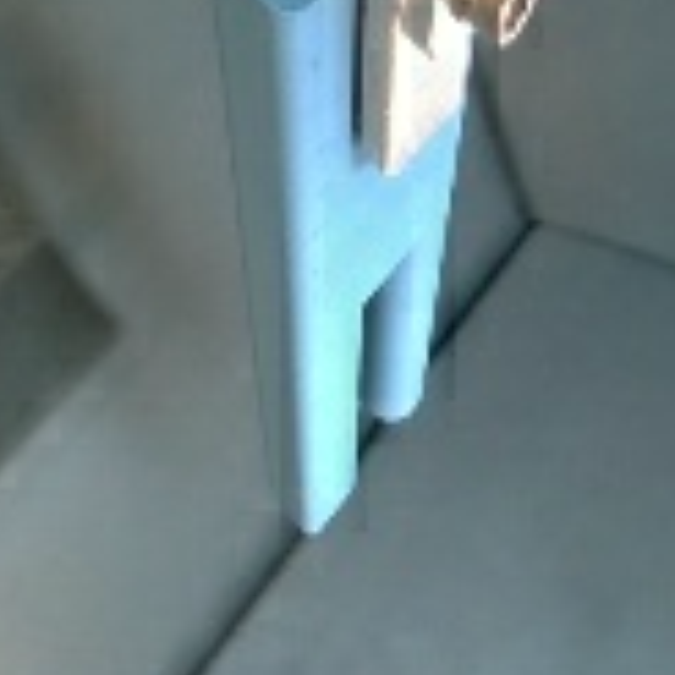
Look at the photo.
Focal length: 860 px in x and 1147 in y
In terms of distance to the camera, which is greater: the spot at pixel [458, 644] or the spot at pixel [24, 79]?
The spot at pixel [458, 644]
What's the range from the camera to the spot at pixel [68, 381]?
Approx. 284 mm
what depth is the spot at pixel [117, 293] at
Approx. 328 mm
depth from camera for the spot at pixel [375, 30]
Approx. 129 mm
How far away from the viewer does the spot at pixel [128, 178] sit?
Approx. 325 mm
